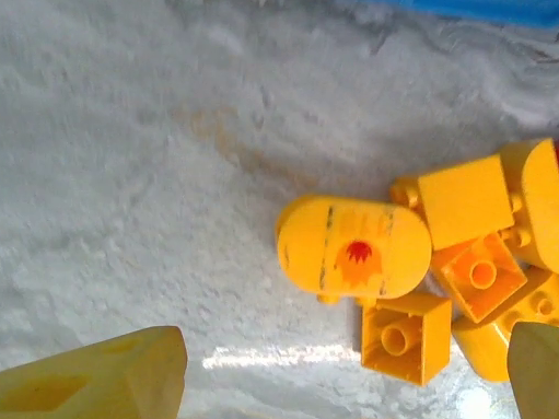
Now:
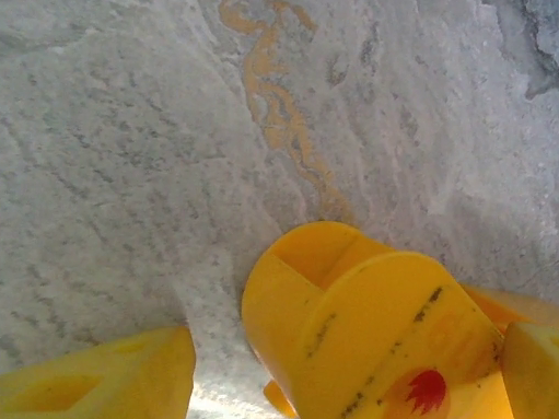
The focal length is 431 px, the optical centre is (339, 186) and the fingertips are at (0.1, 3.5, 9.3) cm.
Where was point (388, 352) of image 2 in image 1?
[324, 246]
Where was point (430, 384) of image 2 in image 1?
[358, 247]
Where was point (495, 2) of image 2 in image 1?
[318, 24]
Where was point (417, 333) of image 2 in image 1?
[333, 231]
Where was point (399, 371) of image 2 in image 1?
[336, 250]
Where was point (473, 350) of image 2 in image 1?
[372, 220]
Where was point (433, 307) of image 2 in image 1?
[333, 216]
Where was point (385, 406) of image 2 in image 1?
[340, 267]
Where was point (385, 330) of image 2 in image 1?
[315, 239]
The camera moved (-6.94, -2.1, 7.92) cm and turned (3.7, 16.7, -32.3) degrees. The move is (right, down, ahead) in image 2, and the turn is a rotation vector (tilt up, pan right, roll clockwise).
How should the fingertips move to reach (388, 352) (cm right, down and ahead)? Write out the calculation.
Same point in image 1: (324, 246)
Lens distortion: small
Without the rotation = (324, 246) rotated by (-3.7, -16.7, 32.3) degrees = (158, 223)
Shift in x = 158 - 388 = -230 px
Pixels from centre = 158 - 339 = -181 px
Depth = (focal length × move right - pixels from centre × move ahead) / shift = (431 × (-6.94) - (-181) × 7.92) / (-230) = (-2991.14 - (-1433.52)) / (-230) = -1557.62 / (-230) = 6.8 cm
Right of the camera = (x - centre x) × depth / focal length = (388 - 339) × 6.8 / 431 = 0.8 cm
Down from the camera = (y - centre y) × depth / focal length = (352 - 186) × 6.8 / 431 = 2.6 cm
From the fingertips = (right, down, depth) - fingertips = (0.8, 2.6, 6.8) - (0.1, 3.5, 9.3) = (0.7, -0.9, -2.5) cm
If I closed now, would that point be between the fingertips? no
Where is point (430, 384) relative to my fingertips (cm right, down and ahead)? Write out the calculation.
Same point in image 1: (358, 247)
Lens distortion: small
Without the rotation = (358, 247) rotated by (-3.7, -16.7, 32.3) degrees = (190, 242)
Shift in x = 190 - 430 = -240 px
Pixels from centre = 190 - 339 = -149 px
Depth = (focal length × move right - pixels from centre × move ahead) / shift = (431 × (-6.94) - (-149) × 7.92) / (-240) = (-2991.14 - (-1180.08)) / (-240) = -1811.06 / (-240) = 7.5 cm
Right of the camera = (x - centre x) × depth / focal length = (430 - 339) × 7.5 / 431 = 1.6 cm
Down from the camera = (y - centre y) × depth / focal length = (384 - 186) × 7.5 / 431 = 3.4 cm
From the fingertips = (right, down, depth) - fingertips = (1.6, 3.4, 7.5) - (0.1, 3.5, 9.3) = (1.5, -0.1, -1.8) cm
If I closed now, would that point be between the fingertips? yes
